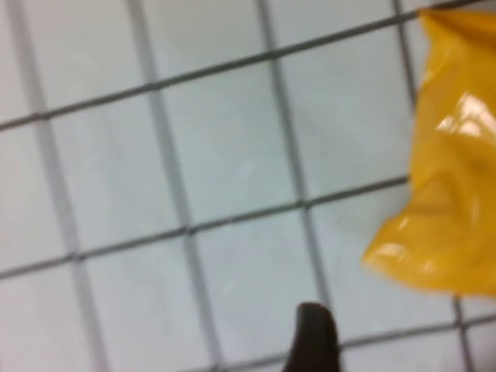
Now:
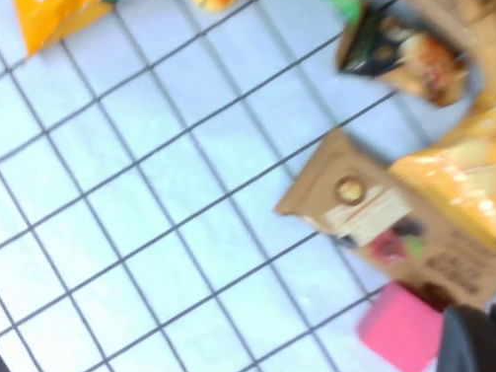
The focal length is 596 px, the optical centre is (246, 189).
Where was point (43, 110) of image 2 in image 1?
[50, 70]
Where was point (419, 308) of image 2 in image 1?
out of view
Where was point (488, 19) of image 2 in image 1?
out of view
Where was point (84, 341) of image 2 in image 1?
out of view
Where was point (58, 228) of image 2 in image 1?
[28, 285]
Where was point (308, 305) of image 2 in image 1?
out of view
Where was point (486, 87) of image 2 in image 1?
out of view
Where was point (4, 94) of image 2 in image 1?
out of view
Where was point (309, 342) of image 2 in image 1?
out of view
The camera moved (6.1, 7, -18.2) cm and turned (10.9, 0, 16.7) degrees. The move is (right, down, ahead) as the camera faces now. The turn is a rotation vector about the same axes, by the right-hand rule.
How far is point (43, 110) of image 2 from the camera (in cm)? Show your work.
In image 1: (50, 70)
Lens distortion: small
Without the rotation = (50, 70) rotated by (-10.9, 0, -16.7) degrees = (43, 244)
Disparity in y = 244 - 110 = 134 px
Pixels from centre = 244 - 189 = 55 px
Depth = (focal length · move down - pixels from centre · move ahead) / disparity = (596 · 7 - 55 · (-18.2)) / 134 = (4172 - (-1001)) / 134 = 5173 / 134 = 38.6 cm
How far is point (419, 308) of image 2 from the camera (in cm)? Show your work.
In image 1: out of view, so can't triangulate
Estimated depth ≈ 32.7 cm
